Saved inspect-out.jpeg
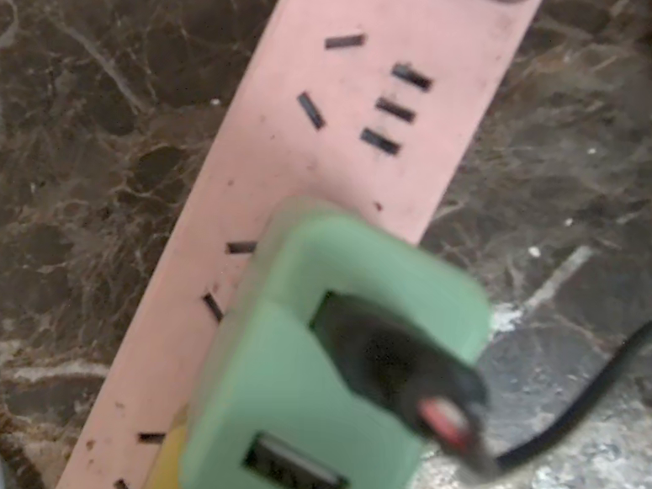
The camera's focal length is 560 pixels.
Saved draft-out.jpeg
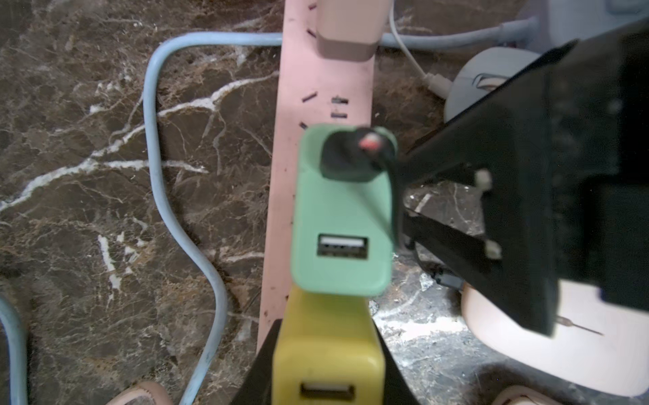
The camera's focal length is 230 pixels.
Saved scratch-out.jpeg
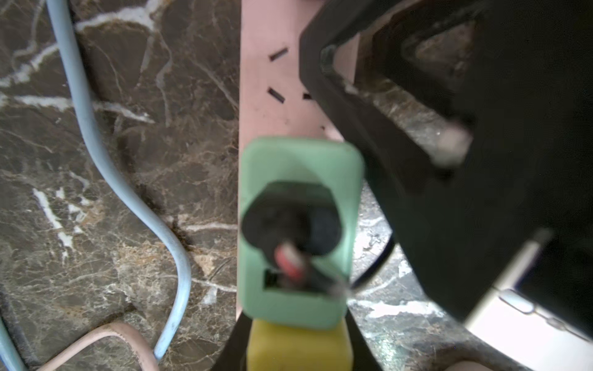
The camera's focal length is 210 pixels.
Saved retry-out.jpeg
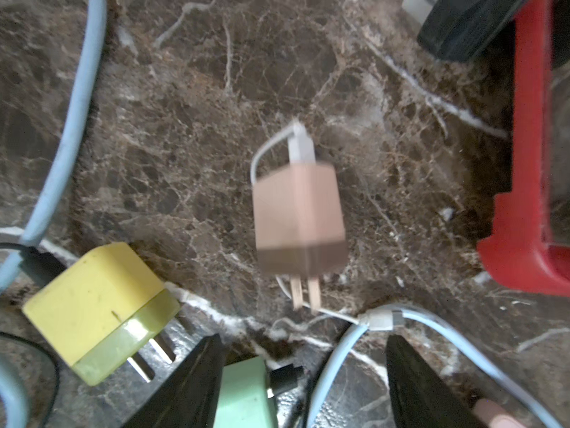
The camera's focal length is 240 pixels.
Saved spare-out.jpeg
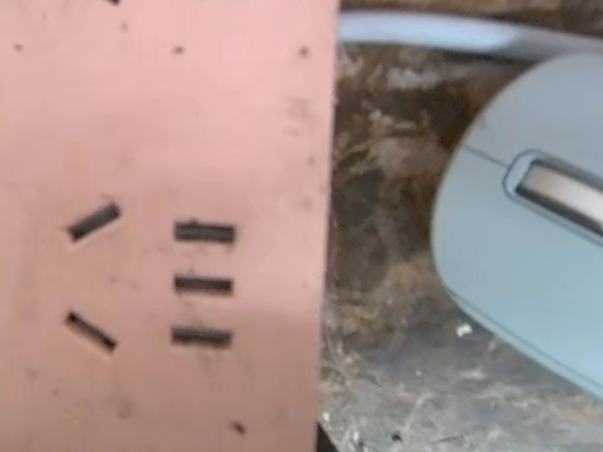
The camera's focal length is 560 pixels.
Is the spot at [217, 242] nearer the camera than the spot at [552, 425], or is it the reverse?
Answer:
The spot at [217, 242] is closest.
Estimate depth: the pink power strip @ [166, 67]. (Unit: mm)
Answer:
That's 63 mm.
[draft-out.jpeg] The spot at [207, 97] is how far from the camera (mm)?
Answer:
It's 166 mm away.
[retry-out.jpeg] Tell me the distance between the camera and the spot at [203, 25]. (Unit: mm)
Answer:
It's about 140 mm away.
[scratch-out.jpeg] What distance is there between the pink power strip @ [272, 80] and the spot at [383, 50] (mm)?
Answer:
Looks like 53 mm.
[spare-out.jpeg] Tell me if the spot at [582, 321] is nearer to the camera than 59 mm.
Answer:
Nope
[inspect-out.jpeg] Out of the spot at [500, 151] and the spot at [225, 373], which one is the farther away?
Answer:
The spot at [500, 151], by depth.
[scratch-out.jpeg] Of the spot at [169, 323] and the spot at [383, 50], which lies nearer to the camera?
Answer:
the spot at [383, 50]
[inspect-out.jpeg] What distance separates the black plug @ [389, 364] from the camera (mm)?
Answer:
Around 60 mm.
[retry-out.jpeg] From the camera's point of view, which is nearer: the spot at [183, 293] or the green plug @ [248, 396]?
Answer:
The green plug @ [248, 396] is closer to the camera.
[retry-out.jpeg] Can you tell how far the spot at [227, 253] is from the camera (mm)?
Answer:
Close to 139 mm.
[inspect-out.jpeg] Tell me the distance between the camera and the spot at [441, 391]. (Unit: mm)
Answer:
Around 57 mm.
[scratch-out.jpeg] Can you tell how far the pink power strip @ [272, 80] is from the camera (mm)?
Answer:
The depth is 81 mm.
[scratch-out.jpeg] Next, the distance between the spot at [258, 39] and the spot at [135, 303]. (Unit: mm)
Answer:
They're about 173 mm apart.
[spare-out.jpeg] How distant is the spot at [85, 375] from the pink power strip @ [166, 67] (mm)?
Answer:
roughly 38 mm
